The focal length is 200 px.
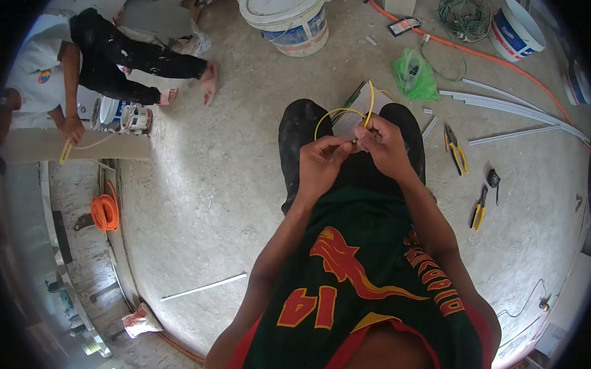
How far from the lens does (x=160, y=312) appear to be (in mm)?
1293

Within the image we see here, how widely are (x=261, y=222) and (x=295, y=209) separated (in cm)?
58.9

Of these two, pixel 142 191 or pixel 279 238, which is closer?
pixel 279 238

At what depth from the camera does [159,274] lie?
1217 mm

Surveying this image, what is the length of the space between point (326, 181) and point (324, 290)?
0.550 ft

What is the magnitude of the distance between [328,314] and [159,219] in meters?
1.342

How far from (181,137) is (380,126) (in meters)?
1.089

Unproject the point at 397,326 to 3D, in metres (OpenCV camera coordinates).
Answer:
(0.116, 0.163, 0.165)

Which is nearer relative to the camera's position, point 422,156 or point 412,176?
point 412,176

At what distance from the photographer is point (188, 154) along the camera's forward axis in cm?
99.8

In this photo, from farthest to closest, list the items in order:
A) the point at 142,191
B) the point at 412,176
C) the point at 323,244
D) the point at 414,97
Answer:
1. the point at 142,191
2. the point at 414,97
3. the point at 323,244
4. the point at 412,176

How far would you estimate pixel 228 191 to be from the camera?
3.098 feet

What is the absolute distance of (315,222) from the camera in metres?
0.440

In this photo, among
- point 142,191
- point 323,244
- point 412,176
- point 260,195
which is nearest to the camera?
point 412,176

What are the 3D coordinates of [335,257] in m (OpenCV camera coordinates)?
(0.070, 0.128, 0.332)

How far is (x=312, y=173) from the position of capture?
1.049 feet

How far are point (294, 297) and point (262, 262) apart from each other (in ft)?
0.450

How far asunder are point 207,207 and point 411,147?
0.957 meters

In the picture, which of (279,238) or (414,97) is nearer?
(279,238)

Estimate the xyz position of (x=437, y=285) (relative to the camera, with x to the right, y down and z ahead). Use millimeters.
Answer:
(205, 147, 209)

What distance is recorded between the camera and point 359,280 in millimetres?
295

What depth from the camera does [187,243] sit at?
1.065m

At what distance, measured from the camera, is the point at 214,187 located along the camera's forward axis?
96.7 centimetres
